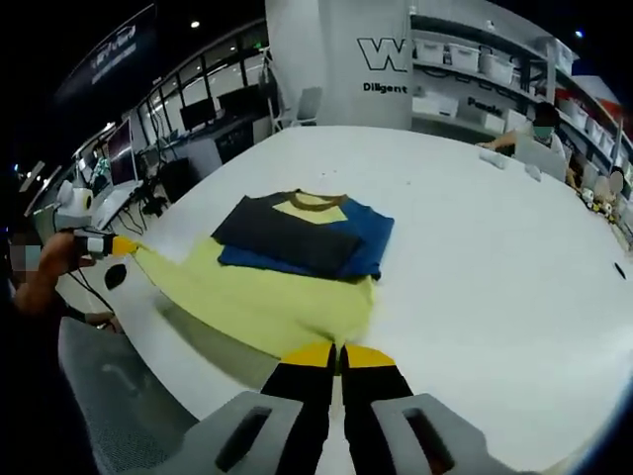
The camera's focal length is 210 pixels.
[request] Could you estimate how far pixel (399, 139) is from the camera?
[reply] approximately 76.4 centimeters
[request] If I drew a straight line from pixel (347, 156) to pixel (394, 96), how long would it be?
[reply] approximately 212.8 centimeters
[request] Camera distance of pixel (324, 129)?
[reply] approximately 94.9 centimeters
